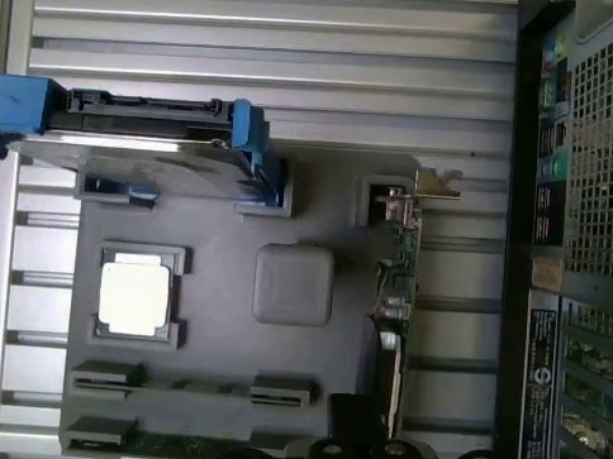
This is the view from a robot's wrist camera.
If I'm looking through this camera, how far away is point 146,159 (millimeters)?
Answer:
199 millimeters
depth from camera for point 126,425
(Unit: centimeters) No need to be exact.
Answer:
32 centimeters
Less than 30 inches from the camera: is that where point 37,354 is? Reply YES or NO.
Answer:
YES
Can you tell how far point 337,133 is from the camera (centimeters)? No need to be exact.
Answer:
33 centimeters
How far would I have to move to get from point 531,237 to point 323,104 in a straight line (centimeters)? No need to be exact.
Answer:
16 centimeters
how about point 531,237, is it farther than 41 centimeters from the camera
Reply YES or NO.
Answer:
NO
